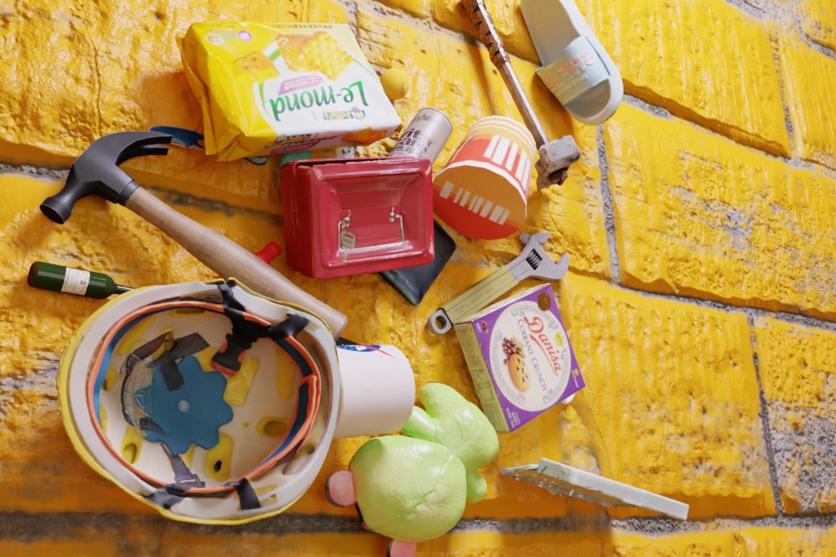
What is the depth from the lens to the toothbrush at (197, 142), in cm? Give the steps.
Edge pixels: (149, 129), (269, 158)
Actual size across the line of sight ~ 13.5 cm
Apparent size = sqrt((269 - 149)**2 + (158 - 129)**2) = 123 px
Focal length ~ 790 px
Distance = focal length * actual size / apparent size = 790 * 13.5 / 123 = 86.7 cm
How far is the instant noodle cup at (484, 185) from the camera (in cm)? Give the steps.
Edge pixels: (485, 116), (484, 239)
Actual size across the line of sight ~ 15.9 cm
Apparent size = sqrt((485 - 484)**2 + (239 - 116)**2) = 123 px
Distance = focal length * actual size / apparent size = 790 * 15.9 / 123 = 102.1 cm
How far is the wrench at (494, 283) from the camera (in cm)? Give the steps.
Edge pixels: (427, 320), (569, 254)
Actual size across the line of sight ~ 20.7 cm
Apparent size = sqrt((569 - 427)**2 + (320 - 254)**2) = 157 px
Distance = focal length * actual size / apparent size = 790 * 20.7 / 157 = 104.2 cm
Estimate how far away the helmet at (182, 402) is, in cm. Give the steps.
Edge pixels: (58, 398), (340, 398)
Actual size across the line of sight ~ 25.7 cm
Apparent size = 340 - 58 = 282 px
Distance = focal length * actual size / apparent size = 790 * 25.7 / 282 = 72.0 cm
